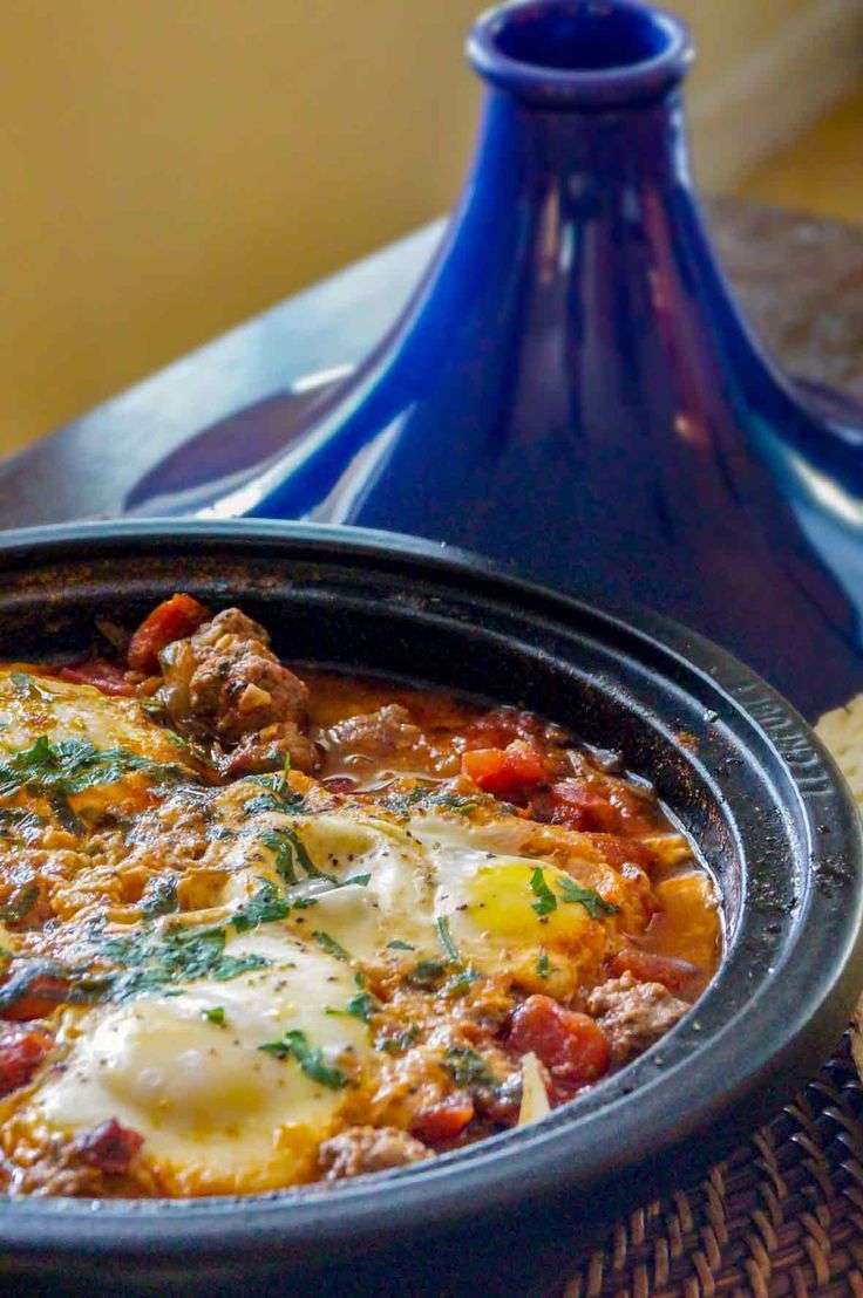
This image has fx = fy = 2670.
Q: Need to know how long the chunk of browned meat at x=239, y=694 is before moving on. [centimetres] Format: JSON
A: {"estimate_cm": 4.2}
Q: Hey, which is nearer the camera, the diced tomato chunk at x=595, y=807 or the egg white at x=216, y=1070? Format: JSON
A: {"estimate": "egg white"}
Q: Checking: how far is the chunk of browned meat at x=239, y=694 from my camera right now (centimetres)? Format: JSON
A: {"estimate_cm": 63.6}
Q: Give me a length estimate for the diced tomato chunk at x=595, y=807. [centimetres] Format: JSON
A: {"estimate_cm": 2.7}
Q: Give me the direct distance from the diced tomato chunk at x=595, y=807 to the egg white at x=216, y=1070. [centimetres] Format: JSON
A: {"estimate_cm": 13.7}
